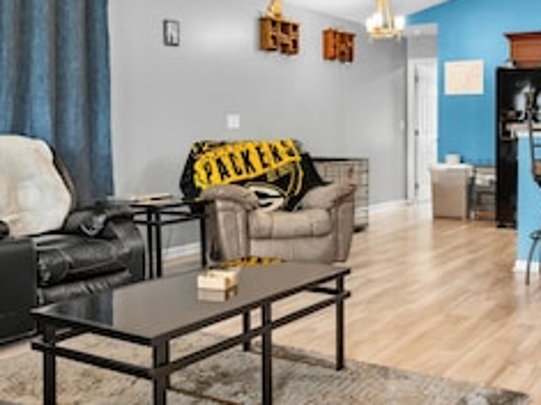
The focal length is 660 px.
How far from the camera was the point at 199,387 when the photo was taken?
2732 mm

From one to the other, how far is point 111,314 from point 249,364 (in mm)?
878

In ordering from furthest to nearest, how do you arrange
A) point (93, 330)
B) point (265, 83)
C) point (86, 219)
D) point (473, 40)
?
point (473, 40) → point (265, 83) → point (86, 219) → point (93, 330)

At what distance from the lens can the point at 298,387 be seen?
2.67 meters

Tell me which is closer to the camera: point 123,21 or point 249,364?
point 249,364

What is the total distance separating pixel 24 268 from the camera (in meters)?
3.33

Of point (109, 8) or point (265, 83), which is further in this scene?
point (265, 83)

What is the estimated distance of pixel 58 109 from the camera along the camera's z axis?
4649 millimetres

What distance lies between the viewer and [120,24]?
507cm

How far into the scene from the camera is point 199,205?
4776 millimetres

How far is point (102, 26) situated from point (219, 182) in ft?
4.69

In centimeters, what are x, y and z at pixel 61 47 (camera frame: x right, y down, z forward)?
(-139, -107, 461)

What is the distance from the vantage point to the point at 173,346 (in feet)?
10.8

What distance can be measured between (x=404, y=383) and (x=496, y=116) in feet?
17.1

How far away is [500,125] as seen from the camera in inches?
274

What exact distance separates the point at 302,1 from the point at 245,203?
2924 millimetres

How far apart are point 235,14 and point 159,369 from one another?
4.58m

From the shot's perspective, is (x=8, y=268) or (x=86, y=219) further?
(x=86, y=219)

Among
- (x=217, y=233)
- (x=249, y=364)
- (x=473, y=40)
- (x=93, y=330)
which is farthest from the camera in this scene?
(x=473, y=40)

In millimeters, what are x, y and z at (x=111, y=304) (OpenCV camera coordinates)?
(-532, 343, 2399)

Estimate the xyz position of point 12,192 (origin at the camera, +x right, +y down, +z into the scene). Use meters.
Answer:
(-1.44, -0.08, 3.97)

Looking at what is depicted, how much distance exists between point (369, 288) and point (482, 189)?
3696mm

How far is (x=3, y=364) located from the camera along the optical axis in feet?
10.2
